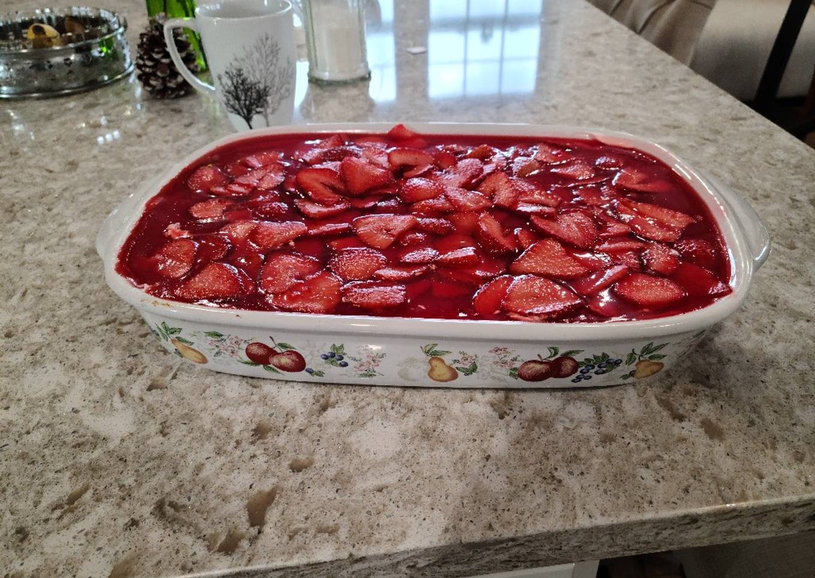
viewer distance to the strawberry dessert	48.6 cm.
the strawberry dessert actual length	33.8 cm.
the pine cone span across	5.5 cm.
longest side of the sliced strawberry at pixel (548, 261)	4.0 cm.
